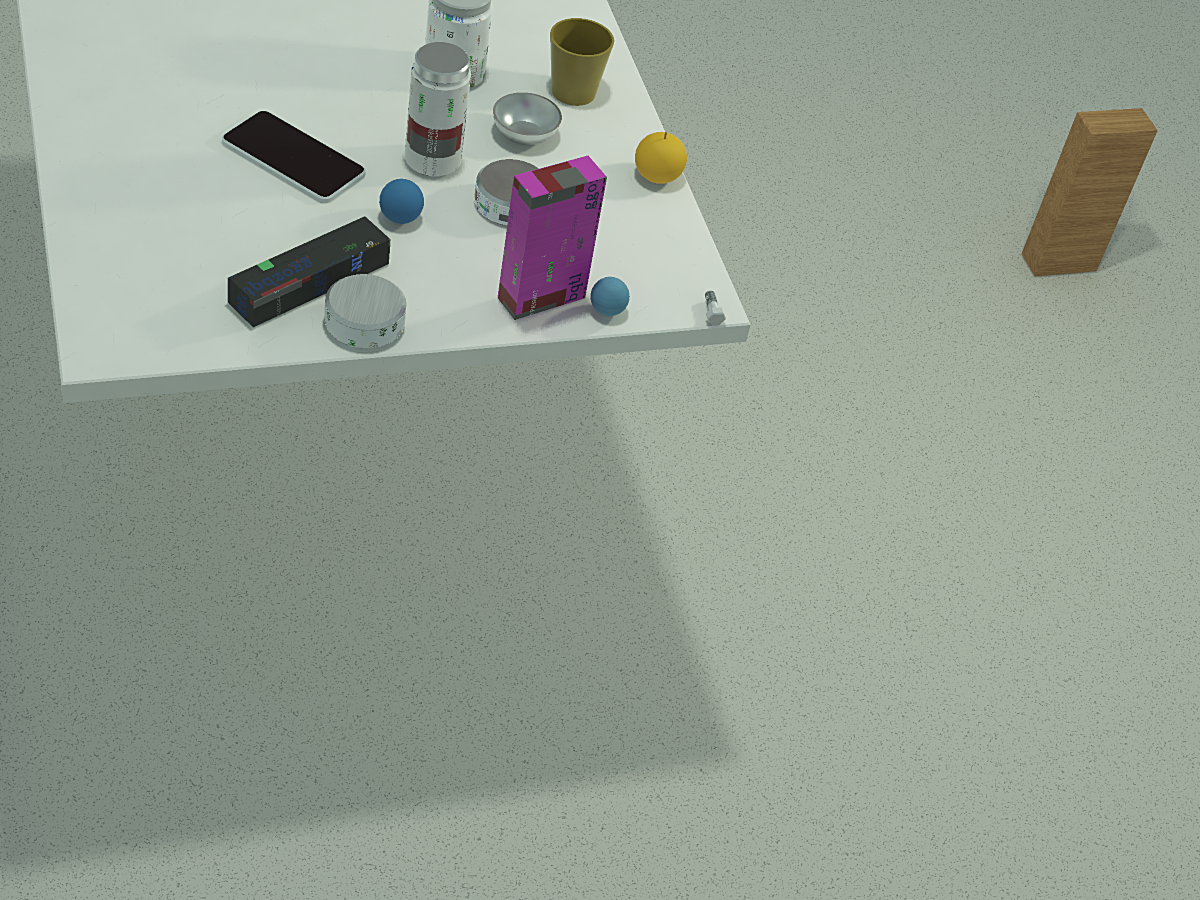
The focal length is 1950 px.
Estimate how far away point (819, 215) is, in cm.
347.2
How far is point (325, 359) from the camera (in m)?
2.022
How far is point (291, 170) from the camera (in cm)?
220.6
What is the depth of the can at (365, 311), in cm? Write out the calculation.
True size ≈ 8.3 cm
Endpoints: (325, 307), (405, 315)
Apparent size = √((405 - 325)² + (315 - 307)²) = 80 px
Distance from the camera = focal length × true size / apparent size = 1950 × 8.3 / 80 = 202.3 cm
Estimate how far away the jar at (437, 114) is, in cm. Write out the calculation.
True size ≈ 15.6 cm
Endpoints: (432, 176), (443, 42)
Apparent size = √((443 - 432)² + (176 - 42)²) = 134 px
Distance from the camera = focal length × true size / apparent size = 1950 × 15.6 / 134 = 227.0 cm
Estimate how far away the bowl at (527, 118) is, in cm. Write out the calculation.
True size ≈ 8.0 cm
Endpoints: (494, 118), (561, 118)
Apparent size = 561 - 494 = 67 px
Distance from the camera = focal length × true size / apparent size = 1950 × 8.0 / 67 = 232.8 cm
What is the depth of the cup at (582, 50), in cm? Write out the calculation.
True size ≈ 10.4 cm
Endpoints: (582, 18), (582, 104)
Apparent size = 104 - 18 = 86 px
Distance from the camera = focal length × true size / apparent size = 1950 × 10.4 / 86 = 235.8 cm
